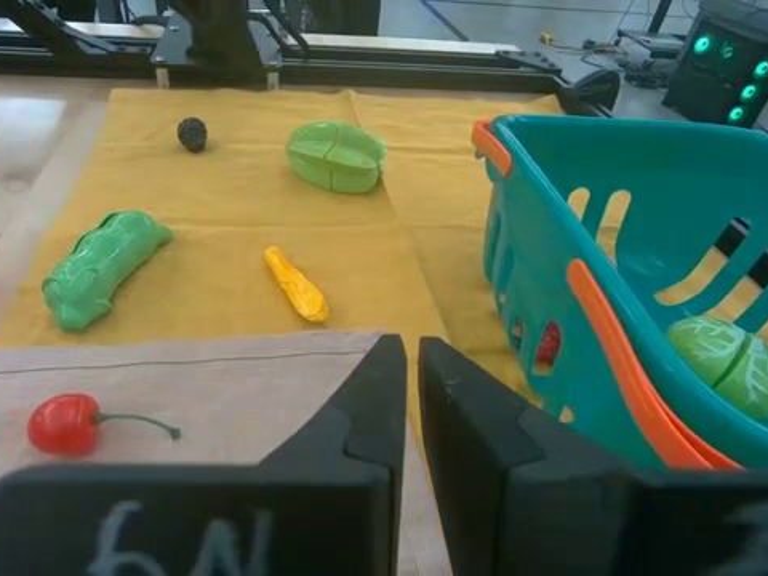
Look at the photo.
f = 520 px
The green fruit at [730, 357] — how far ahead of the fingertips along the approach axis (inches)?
4.2
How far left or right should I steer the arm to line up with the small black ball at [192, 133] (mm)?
139 left
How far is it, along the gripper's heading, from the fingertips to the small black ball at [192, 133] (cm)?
31.8
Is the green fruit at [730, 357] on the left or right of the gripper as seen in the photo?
right
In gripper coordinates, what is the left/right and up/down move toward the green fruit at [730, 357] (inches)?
6.0 right, 2.2 down
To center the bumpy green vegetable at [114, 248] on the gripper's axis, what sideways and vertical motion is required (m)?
0.140 left, 0.023 down
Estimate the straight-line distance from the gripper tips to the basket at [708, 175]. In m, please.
0.273
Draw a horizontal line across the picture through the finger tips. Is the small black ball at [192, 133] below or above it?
above
